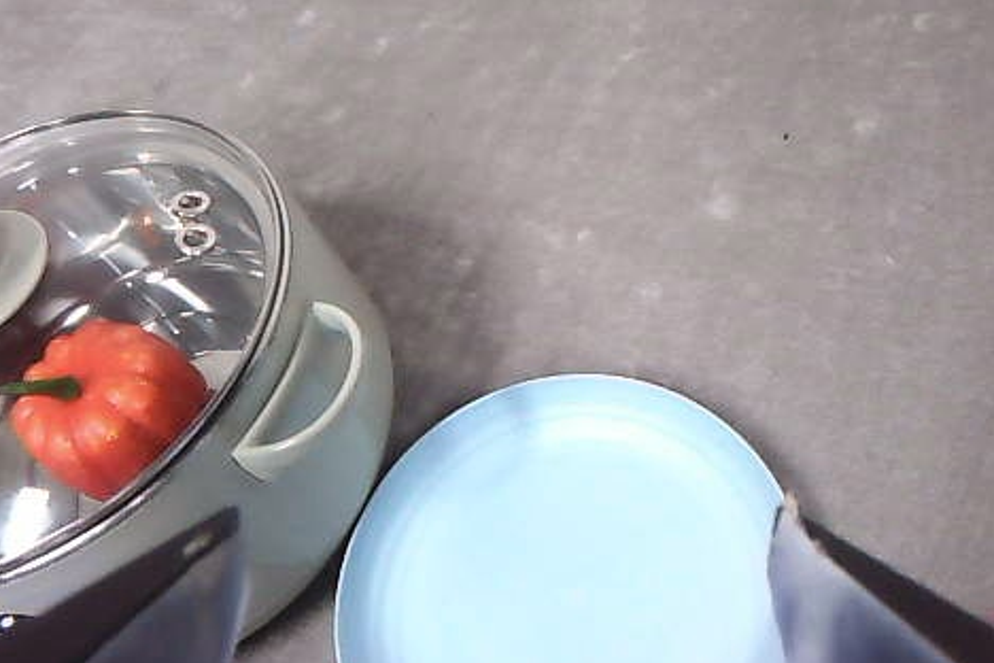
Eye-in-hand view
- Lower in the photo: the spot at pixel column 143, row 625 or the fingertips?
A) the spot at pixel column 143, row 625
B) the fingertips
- A) the spot at pixel column 143, row 625
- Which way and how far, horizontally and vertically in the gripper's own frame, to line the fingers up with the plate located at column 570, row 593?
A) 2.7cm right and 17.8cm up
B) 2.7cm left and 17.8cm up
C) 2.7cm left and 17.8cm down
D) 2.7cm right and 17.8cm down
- D) 2.7cm right and 17.8cm down
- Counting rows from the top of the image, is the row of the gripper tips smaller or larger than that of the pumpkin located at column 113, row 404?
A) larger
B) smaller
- A) larger
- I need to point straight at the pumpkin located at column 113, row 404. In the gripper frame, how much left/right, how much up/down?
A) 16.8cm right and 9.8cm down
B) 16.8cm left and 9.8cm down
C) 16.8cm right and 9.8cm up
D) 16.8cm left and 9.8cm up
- B) 16.8cm left and 9.8cm down
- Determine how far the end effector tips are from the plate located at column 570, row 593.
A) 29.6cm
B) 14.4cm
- A) 29.6cm
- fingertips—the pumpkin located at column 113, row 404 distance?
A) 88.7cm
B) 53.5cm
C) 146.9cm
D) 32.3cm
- D) 32.3cm
